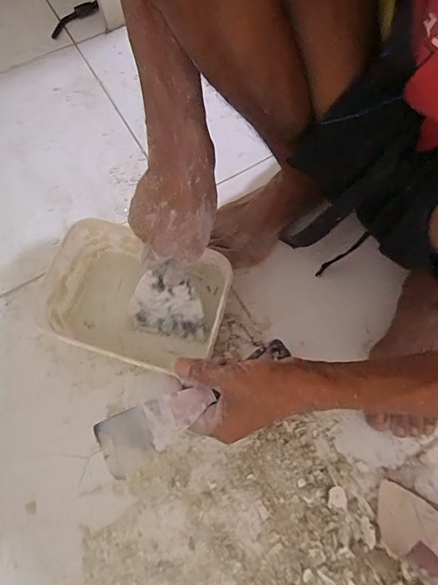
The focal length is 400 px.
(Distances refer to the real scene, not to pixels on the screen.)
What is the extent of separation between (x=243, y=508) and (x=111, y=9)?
77.9cm

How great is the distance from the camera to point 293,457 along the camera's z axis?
0.464m

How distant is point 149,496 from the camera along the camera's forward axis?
18.09 inches

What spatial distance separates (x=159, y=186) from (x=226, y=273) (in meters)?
0.141

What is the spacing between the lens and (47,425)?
18.99 inches

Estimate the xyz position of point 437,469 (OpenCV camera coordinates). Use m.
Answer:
(0.227, 0.174, 0.459)

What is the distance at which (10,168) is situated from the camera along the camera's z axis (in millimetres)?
588

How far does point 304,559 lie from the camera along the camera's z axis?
437mm

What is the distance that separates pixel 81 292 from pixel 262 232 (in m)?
0.241

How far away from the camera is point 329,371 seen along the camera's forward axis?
36.3cm

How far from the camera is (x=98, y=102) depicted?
0.625m

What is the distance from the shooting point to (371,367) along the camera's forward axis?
356mm

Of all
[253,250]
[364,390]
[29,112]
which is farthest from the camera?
[29,112]

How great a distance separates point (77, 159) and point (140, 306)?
0.277 metres

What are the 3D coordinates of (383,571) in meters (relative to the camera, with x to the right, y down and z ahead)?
(0.153, 0.248, 0.430)

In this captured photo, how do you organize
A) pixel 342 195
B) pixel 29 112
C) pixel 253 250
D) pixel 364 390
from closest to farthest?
pixel 364 390 → pixel 342 195 → pixel 253 250 → pixel 29 112

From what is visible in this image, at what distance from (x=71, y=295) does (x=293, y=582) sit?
37.2 centimetres

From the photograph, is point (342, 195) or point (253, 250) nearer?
point (342, 195)

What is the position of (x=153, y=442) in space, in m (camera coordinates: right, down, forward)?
(-0.056, 0.119, 0.369)

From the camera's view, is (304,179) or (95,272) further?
(95,272)

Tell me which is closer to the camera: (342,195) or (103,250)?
(342,195)

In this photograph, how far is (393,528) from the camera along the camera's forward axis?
444 millimetres

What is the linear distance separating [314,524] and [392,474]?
0.313 feet
